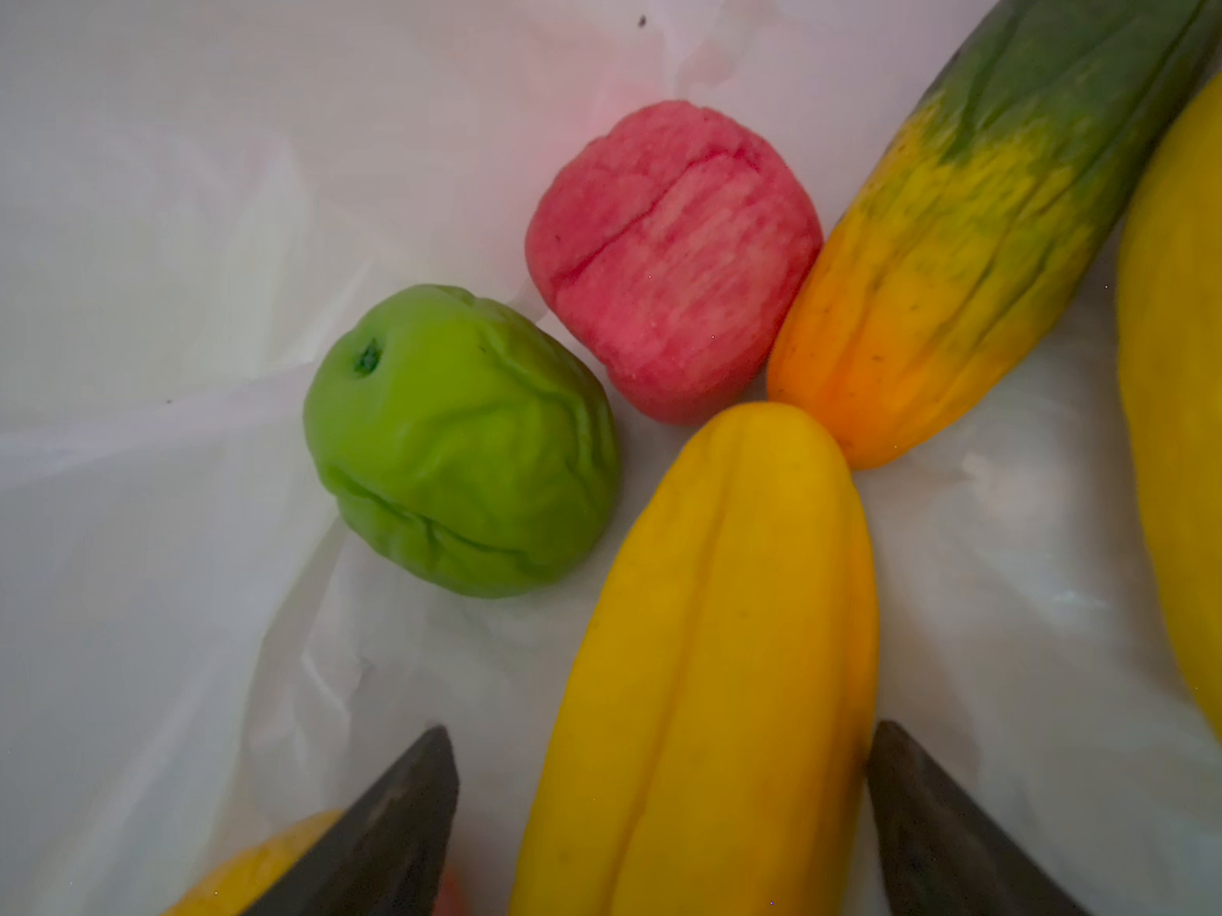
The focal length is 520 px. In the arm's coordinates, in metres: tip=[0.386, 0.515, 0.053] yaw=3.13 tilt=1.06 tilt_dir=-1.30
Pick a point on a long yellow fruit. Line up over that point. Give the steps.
Long yellow fruit: at (716, 647)
Spot straight below the gripper: (651, 753)
Gap right in the image ≈ 0.019 m
Gap up in the image ≈ 0.013 m
Image right, in the arm's axes = (cos(yaw), sin(yaw)) = (cos(3.13), sin(3.13)) = (-1.000, 0.012)
Image up, in the arm's axes = (-sin(yaw), cos(yaw)) = (-0.012, -1.000)
Move = gap right × image right + gap up × image up = 0.019 × (-1.000, 0.012) + 0.013 × (-0.012, -1.000) = (-0.019, -0.013) m
New position = tip + move = (0.386, 0.515) + (-0.019, -0.013) = (0.367, 0.502) m
Length of the move = √((-0.019)² + (-0.013)²) = 0.023 m
Lined up before moving (within 0.02 m)? 0.023 ≥ 0.02, so no
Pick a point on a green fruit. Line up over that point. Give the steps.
Green fruit: at (460, 441)
Spot straight below the gripper: (651, 753)
Gap right in the image ≈ -0.033 m
Gap up in the image ≈ 0.056 m
Image right, in the arm's axes = (cos(yaw), sin(yaw)) = (cos(3.13), sin(3.13)) = (-1.000, 0.012)
Image up, in the arm's axes = (-sin(yaw), cos(yaw)) = (-0.012, -1.000)
Move = gap right × image right + gap up × image up = -0.033 × (-1.000, 0.012) + 0.056 × (-0.012, -1.000) = (0.032, -0.056) m
New position = tip + move = (0.386, 0.515) + (0.032, -0.056) = (0.418, 0.459) m
Length of the move = √(0.032² + (-0.056)²) = 0.064 m
Lined up before moving (within 0.02 m)? 0.064 ≥ 0.02, so no
